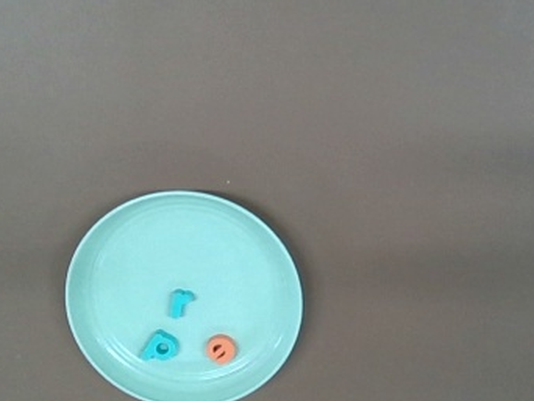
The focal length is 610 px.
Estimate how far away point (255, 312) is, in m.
0.518
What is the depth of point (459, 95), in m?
0.467
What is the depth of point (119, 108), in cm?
48.0
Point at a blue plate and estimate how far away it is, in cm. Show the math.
Location: (180, 270)
Edge pixels: (66, 299), (302, 299)
Span in pixels = 302 - 66 = 236 px
Real span ≈ 19.7 cm
Distance = focal length * real span / span in pixels = 610 * 19.7 / 236 = 50.9 cm
